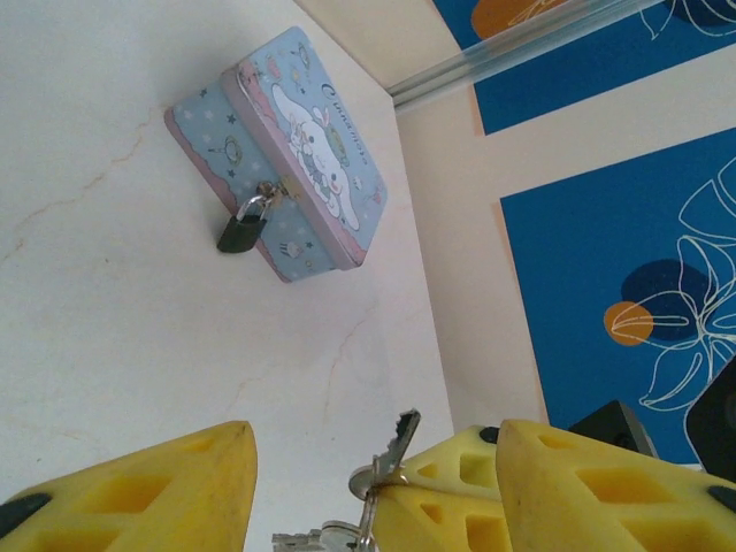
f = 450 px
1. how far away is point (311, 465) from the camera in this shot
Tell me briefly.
In camera coordinates, point (311, 465) has a depth of 373 mm.
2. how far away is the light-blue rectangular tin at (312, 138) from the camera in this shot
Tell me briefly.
In camera coordinates, the light-blue rectangular tin at (312, 138) has a depth of 351 mm.
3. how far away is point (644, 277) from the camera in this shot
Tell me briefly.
In camera coordinates, point (644, 277) has a depth of 624 mm.
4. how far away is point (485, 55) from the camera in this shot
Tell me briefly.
In camera coordinates, point (485, 55) has a depth of 739 mm.
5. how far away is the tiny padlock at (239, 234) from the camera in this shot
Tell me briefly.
In camera coordinates, the tiny padlock at (239, 234) has a depth of 333 mm.
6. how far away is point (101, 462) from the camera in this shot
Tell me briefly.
In camera coordinates, point (101, 462) has a depth of 232 mm.
